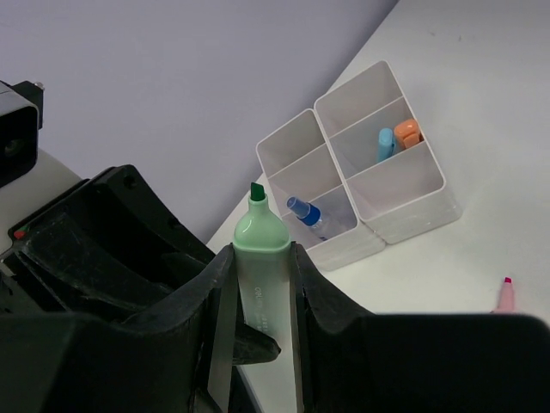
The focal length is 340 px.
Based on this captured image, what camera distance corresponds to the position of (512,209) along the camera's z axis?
1.124 ft

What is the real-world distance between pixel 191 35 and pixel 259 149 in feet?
0.715

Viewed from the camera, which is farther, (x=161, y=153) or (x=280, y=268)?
(x=161, y=153)

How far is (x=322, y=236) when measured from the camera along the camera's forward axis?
40.0cm

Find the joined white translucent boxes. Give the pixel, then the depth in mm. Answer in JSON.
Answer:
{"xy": [404, 211], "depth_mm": 353}

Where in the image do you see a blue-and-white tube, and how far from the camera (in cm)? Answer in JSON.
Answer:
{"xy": [302, 212], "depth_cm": 36.9}

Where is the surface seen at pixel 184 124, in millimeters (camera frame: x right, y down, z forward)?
(-154, -141, 566)

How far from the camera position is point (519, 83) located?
15.57 inches

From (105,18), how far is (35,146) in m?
0.386

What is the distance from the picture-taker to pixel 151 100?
0.526 m

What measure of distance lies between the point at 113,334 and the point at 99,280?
0.121m

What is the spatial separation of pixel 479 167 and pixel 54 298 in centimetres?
41.4

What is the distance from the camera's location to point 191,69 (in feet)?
1.739

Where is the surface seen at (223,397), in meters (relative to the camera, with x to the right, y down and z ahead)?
(-0.016, 0.055, 0.098)

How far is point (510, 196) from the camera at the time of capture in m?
0.349

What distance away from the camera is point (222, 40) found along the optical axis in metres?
0.531

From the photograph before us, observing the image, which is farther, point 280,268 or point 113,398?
point 280,268

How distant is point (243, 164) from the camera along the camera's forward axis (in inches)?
25.66

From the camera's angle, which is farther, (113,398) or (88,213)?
(88,213)
